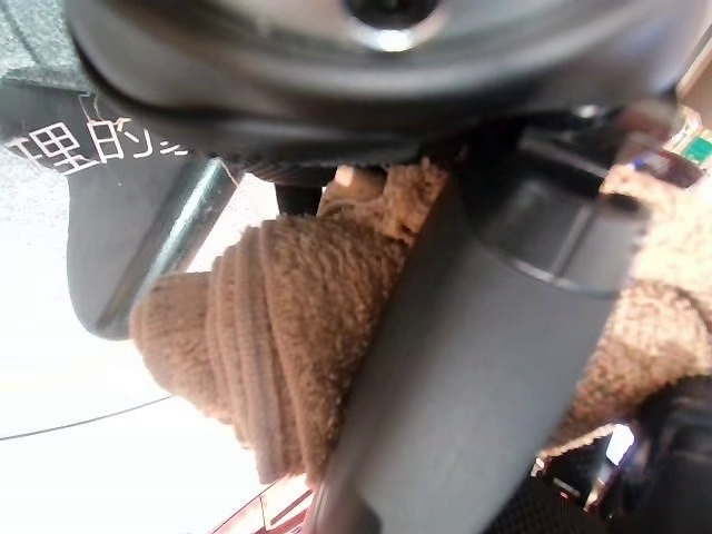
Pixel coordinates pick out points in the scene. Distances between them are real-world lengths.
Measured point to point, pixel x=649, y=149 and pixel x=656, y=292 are 3.1 cm apart.
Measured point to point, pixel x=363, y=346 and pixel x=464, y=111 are 4.9 cm apart.
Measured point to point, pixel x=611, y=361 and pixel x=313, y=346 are 6.3 cm apart.
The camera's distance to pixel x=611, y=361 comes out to 7.1 cm.
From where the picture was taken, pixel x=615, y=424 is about 7.8 cm away.
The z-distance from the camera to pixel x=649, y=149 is 6.2 cm.
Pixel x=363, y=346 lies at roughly 7.5 cm from the camera.
